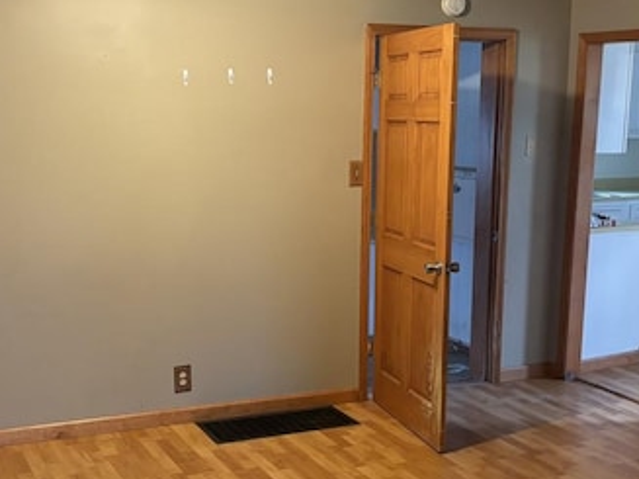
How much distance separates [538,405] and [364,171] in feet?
5.23

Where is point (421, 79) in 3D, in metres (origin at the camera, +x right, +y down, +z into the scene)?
(0.47, -0.74, 4.44)

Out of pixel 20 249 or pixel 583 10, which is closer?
pixel 20 249

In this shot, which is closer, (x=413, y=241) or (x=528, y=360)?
(x=413, y=241)

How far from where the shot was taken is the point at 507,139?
5.37 meters

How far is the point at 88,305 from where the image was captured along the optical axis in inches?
173

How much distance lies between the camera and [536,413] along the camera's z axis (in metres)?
5.02

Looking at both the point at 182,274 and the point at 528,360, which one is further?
the point at 528,360

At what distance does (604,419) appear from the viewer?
4.95 metres

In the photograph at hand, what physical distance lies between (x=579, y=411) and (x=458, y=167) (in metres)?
1.88

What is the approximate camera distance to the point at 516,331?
560 centimetres

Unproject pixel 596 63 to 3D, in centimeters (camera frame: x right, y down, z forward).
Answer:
(156, -99, 541)

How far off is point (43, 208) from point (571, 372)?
3.25m

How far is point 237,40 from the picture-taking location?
179 inches

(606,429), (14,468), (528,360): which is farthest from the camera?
(528,360)

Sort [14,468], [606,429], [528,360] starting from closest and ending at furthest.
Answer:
[14,468]
[606,429]
[528,360]

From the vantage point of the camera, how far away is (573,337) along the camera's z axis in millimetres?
5665

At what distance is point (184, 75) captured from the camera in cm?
444

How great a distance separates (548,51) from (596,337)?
1.76m

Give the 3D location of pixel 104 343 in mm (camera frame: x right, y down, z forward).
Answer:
(-1020, 492, 4466)

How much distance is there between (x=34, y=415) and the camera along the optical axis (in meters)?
4.36

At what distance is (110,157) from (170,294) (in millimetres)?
720

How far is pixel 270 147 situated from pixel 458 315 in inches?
85.4
